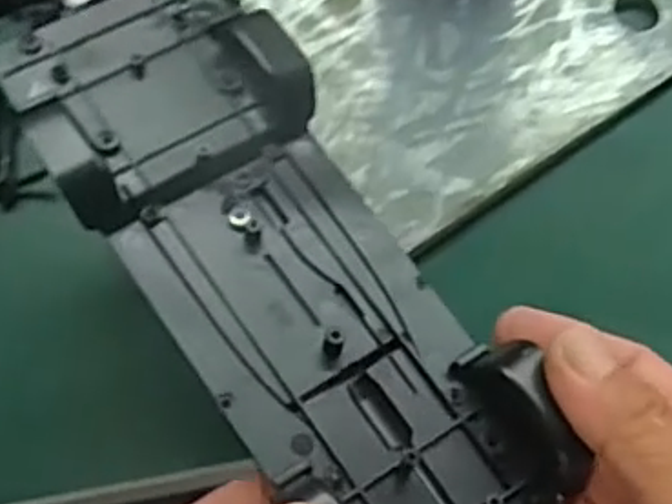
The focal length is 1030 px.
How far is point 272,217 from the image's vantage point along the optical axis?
29.2 cm

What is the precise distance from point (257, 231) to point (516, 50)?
145 millimetres

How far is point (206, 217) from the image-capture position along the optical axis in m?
0.29

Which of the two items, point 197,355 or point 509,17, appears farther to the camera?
point 509,17

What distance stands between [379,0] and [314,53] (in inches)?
1.34

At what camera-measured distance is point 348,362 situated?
27.6cm

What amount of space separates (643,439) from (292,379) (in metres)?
0.09

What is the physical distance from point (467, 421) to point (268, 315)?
60 mm

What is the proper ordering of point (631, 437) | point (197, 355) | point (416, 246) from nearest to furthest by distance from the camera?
point (631, 437) → point (197, 355) → point (416, 246)

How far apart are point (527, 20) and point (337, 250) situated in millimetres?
146

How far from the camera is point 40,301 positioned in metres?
0.38

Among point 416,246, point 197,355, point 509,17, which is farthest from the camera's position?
point 509,17

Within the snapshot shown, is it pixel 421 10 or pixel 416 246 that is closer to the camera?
pixel 416 246

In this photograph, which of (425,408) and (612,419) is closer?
(612,419)

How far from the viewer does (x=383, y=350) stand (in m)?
0.28

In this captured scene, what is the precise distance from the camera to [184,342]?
0.884 feet

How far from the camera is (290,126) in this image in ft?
0.99

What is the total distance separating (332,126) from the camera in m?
0.37

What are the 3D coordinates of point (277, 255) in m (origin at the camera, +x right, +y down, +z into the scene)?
(-0.016, 0.001, 0.287)

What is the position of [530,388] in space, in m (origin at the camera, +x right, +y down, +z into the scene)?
(0.049, 0.035, 0.259)

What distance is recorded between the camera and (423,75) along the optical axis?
37.7 cm

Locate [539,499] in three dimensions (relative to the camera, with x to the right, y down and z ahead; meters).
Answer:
(0.052, 0.064, 0.263)
